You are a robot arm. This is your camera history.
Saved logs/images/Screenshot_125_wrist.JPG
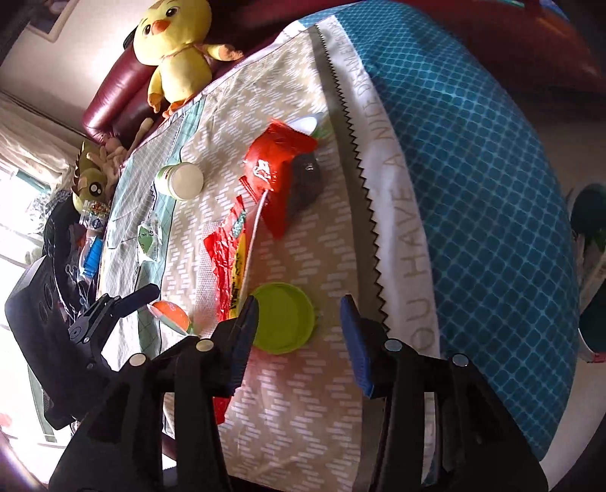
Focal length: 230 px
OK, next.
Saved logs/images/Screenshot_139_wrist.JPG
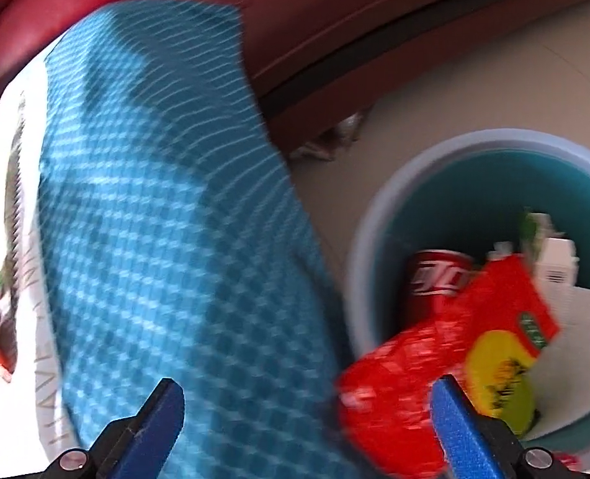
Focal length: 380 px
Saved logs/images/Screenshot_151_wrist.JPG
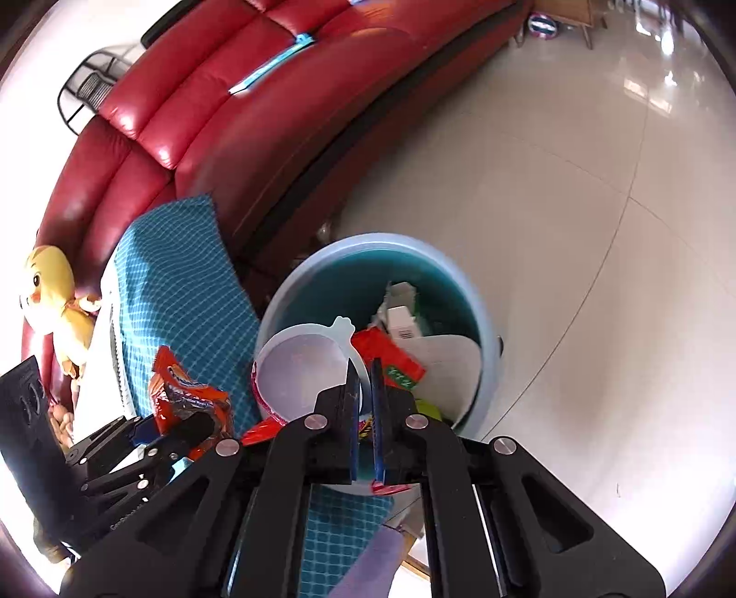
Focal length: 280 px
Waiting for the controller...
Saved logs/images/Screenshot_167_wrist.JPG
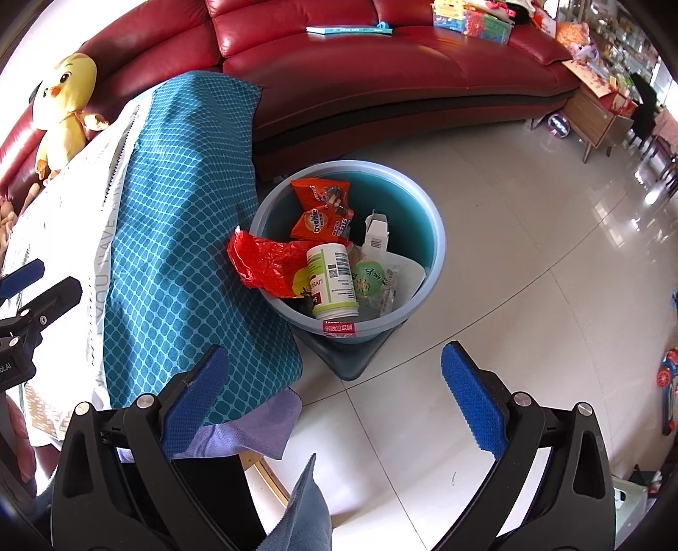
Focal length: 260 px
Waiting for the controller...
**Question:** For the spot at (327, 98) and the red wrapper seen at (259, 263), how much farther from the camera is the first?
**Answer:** 28.7 cm farther.

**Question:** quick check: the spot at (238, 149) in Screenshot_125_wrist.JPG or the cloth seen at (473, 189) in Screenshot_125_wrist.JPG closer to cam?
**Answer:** I'd say the cloth seen at (473, 189) in Screenshot_125_wrist.JPG.

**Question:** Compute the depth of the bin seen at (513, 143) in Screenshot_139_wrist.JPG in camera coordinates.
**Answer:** 23.2 cm.

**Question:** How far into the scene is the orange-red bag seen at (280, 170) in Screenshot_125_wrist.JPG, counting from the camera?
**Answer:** 17.7 cm, roughly.

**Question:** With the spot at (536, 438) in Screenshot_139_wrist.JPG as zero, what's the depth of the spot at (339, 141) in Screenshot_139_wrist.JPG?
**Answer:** 57.2 cm behind.

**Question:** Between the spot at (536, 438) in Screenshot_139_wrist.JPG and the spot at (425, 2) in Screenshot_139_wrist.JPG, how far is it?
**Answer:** That's roughly 61.5 cm.

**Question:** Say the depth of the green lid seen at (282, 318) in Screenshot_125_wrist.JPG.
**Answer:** That's 18.1 cm.

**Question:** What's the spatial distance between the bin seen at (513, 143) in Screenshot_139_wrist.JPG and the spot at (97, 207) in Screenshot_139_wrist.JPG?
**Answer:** About 29.4 cm, straight-line.

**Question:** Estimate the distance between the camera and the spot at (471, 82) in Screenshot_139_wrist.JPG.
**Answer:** About 76.0 cm.

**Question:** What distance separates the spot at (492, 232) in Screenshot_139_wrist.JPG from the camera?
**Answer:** It's 30.3 cm away.

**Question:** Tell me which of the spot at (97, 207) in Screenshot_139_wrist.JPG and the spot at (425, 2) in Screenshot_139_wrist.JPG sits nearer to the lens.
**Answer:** The closer one is the spot at (97, 207) in Screenshot_139_wrist.JPG.

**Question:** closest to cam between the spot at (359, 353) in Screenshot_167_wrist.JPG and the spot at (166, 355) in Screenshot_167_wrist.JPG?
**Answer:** The closer one is the spot at (166, 355) in Screenshot_167_wrist.JPG.

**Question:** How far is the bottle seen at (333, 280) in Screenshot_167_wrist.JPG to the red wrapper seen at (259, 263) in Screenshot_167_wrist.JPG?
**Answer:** About 8.3 cm, straight-line.

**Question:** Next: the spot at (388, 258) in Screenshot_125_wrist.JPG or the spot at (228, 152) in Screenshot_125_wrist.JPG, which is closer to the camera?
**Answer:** The spot at (388, 258) in Screenshot_125_wrist.JPG is closer.

